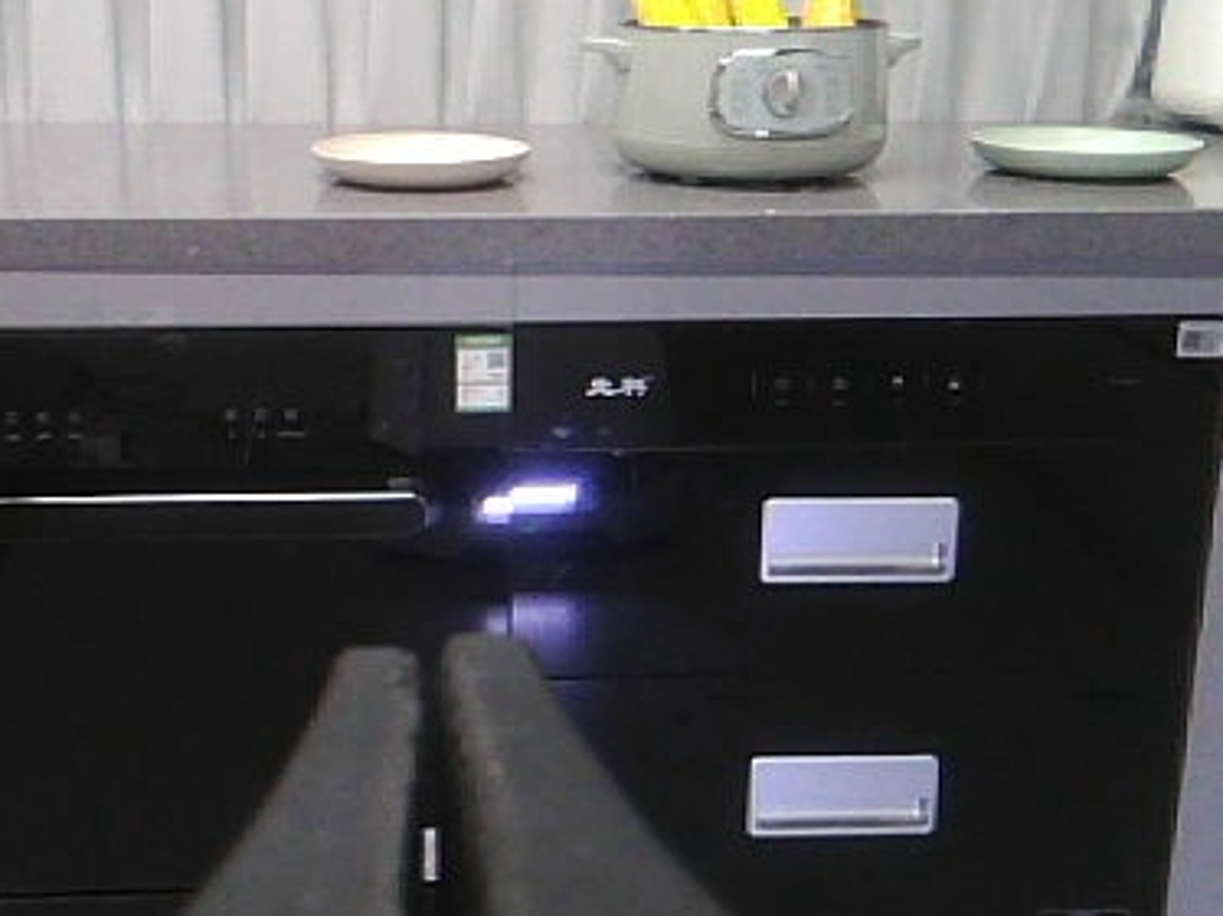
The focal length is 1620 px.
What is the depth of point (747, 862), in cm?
143.2
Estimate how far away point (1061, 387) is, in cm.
133.3
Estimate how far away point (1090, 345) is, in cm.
132.5
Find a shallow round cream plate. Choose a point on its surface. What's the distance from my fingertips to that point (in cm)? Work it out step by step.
Where the fingertips would meet: at (432, 745), depth ≈ 12.0 cm
Shallow round cream plate: at (420, 158), depth ≈ 149.8 cm
Ahead = object depth - fingertip depth = 149.8 - 12.0 = 137.8 cm
Right of the fingertips ≈ -0.8 cm
Down from the fingertips ≈ -19.8 cm
Distance = √(ahead² + right² + down²) = √(137.8² + (-0.8)² + (-19.8)²) = 139.2 cm
